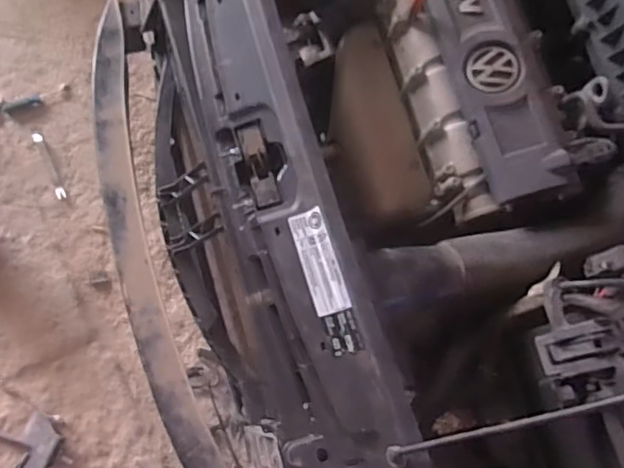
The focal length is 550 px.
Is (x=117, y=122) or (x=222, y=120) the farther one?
(x=117, y=122)

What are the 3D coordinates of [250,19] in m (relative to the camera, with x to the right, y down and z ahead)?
(-0.088, -0.283, 0.760)

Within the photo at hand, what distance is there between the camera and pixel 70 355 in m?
1.224

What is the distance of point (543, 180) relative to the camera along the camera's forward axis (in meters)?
0.757

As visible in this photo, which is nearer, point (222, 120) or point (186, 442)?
point (222, 120)

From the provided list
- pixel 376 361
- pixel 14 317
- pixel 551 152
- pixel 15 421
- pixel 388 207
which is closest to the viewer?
pixel 376 361

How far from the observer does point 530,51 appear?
83.0cm

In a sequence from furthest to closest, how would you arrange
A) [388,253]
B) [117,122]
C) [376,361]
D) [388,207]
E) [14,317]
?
[14,317], [117,122], [388,207], [388,253], [376,361]

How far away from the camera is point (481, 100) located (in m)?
0.786

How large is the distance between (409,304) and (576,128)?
342 millimetres

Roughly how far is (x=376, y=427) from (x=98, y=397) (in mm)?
850

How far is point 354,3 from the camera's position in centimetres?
91.8

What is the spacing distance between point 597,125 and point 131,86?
1.170 m

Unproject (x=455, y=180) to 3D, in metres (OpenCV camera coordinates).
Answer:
(0.183, -0.067, 0.798)

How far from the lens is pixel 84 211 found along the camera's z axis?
1.379m

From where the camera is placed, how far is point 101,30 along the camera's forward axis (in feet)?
3.376

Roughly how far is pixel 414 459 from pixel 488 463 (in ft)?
0.900

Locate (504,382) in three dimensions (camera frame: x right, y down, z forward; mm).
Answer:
(248, 202, 778)

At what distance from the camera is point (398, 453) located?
0.601 meters

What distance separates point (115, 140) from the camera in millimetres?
955

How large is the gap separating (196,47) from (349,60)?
26.0 centimetres

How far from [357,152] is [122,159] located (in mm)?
404
